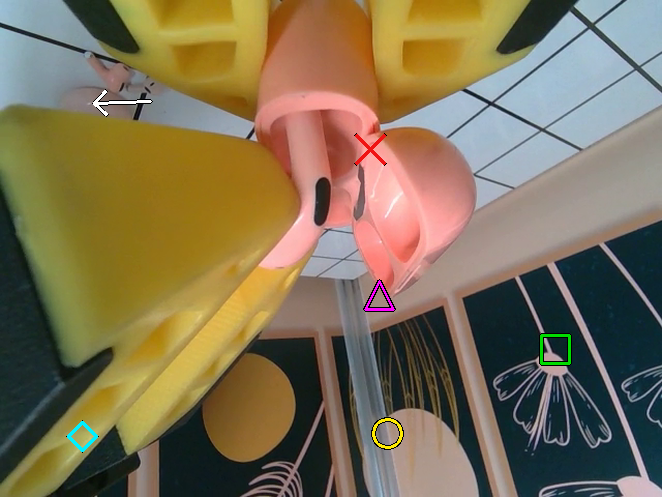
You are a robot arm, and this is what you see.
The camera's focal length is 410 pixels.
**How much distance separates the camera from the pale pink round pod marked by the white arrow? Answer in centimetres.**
It's roughly 31.5 cm from the lens.

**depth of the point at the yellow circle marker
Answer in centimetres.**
I'd estimate 82.2 cm.

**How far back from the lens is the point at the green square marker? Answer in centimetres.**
Close to 57.3 cm.

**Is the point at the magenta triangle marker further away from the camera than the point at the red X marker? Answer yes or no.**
yes

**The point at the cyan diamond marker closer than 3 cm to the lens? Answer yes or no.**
no

